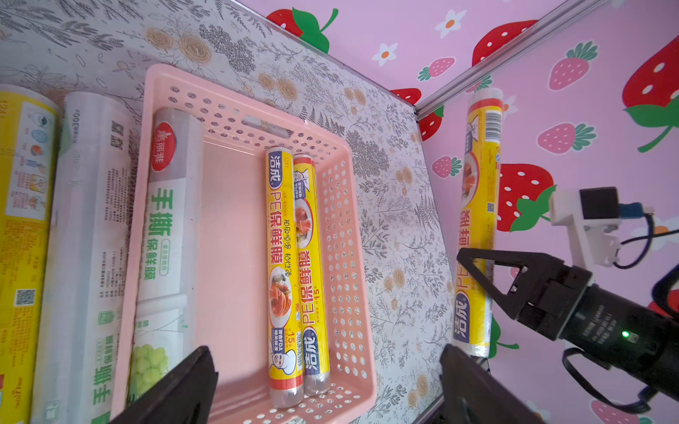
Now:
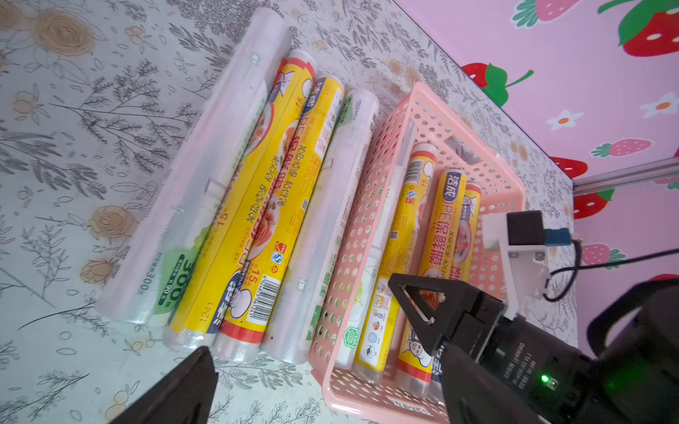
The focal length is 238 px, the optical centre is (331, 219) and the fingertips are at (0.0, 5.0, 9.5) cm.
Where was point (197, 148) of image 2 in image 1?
out of view
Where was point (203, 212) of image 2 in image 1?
out of view
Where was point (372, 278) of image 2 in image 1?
[183, 331]
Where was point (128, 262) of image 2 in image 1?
out of view
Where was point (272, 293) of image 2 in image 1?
out of view
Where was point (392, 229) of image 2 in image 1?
[200, 258]
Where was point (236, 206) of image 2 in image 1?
out of view
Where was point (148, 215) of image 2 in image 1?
out of view
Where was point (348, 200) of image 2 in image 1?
[105, 257]
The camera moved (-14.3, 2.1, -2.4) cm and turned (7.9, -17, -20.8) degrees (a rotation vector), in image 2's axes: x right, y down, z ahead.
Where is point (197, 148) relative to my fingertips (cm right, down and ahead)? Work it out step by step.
Same point in image 1: out of view, so can't triangulate
Estimated depth ≈ 19.9 cm
Right of the camera ≈ -11.2 cm
Down from the camera ≈ -5.6 cm
Offset = (right, down, depth) − fingertips = (-11.2, -5.6, 19.9) − (0.0, 5.0, 9.5) = (-11.2, -10.6, 10.4) cm
Between the fingers? no
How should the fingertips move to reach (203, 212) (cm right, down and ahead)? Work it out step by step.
Same point in image 1: out of view, so can't triangulate
Estimated depth ≈ 19.8 cm
Right of the camera = (x − centre x) × depth / focal length = (203 − 331) × 19.8 / 238 = -10.6 cm
Down from the camera = (y − centre y) × depth / focal length = (212 − 219) × 19.8 / 238 = -0.6 cm
Offset = (right, down, depth) − fingertips = (-10.6, -0.6, 19.8) − (0.0, 5.0, 9.5) = (-10.6, -5.6, 10.3) cm
Between the fingers? no
